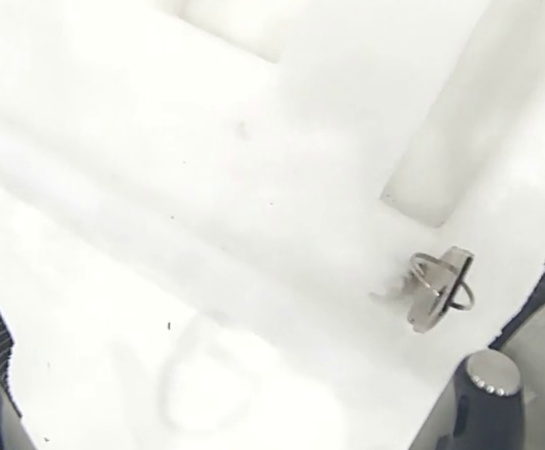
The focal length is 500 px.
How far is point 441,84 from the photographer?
14.3cm

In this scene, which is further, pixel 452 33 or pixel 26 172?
pixel 26 172

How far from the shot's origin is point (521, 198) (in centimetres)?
14.2

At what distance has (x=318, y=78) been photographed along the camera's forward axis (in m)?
0.15

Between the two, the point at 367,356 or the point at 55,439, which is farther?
the point at 55,439

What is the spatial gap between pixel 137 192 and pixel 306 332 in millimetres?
75

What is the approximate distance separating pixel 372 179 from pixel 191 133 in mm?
61

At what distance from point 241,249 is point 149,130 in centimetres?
5.2

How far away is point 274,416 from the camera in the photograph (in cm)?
21.7

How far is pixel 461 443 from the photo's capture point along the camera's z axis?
0.07m

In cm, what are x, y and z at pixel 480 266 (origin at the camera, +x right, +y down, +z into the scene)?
(6.1, 1.2, 14.8)

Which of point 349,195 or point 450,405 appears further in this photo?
point 349,195

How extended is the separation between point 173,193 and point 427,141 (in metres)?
0.08

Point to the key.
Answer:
[440,288]

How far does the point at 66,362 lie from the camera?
0.803ft

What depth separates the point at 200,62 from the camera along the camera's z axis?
6.27 inches

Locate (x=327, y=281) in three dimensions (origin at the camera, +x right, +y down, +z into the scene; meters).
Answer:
(0.017, 0.018, 0.160)

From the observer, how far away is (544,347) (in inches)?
3.31
